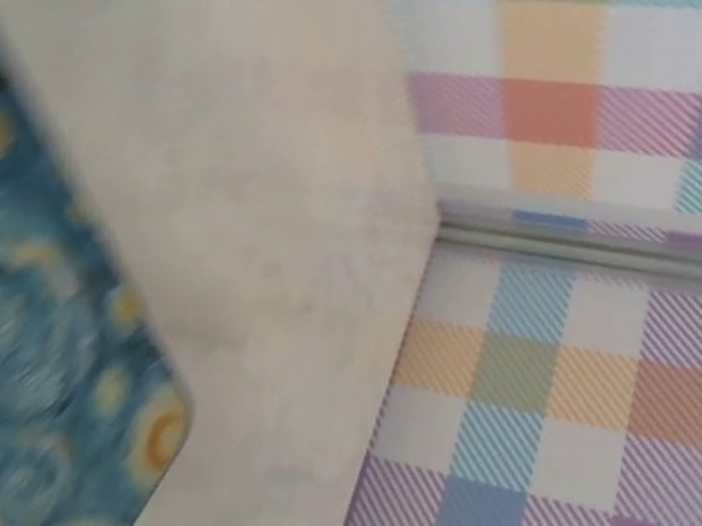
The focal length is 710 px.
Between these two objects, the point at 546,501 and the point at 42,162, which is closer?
the point at 42,162

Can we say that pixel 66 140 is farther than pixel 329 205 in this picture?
No

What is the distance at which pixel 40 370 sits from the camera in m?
0.19

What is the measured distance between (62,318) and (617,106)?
57.3 centimetres

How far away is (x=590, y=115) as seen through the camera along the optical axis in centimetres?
66.5

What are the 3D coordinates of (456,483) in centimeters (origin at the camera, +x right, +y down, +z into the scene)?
(11.4, 23.8, 74.9)

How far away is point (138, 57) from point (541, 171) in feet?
1.72

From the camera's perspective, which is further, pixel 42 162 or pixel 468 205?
pixel 468 205

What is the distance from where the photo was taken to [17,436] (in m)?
0.19

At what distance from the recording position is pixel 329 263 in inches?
21.84

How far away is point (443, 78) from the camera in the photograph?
0.68 meters

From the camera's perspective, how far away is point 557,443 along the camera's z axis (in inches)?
29.36

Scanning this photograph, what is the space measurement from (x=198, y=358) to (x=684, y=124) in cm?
48.8

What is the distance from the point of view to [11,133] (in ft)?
0.57

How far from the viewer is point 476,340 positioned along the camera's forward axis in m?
0.83

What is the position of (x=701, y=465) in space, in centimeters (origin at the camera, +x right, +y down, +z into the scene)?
(36.3, 20.9, 69.8)

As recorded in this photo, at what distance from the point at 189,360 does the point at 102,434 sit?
7.07 inches

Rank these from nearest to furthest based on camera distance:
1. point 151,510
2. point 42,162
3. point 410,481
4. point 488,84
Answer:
point 42,162
point 151,510
point 488,84
point 410,481

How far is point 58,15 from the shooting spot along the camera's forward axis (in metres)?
0.28

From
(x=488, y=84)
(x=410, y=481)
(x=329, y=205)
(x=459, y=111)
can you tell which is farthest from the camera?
(x=410, y=481)

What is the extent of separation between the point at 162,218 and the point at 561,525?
0.55m

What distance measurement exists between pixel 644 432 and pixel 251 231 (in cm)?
51.4

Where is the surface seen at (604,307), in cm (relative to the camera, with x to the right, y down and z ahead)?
(29.7, 5.2, 81.2)
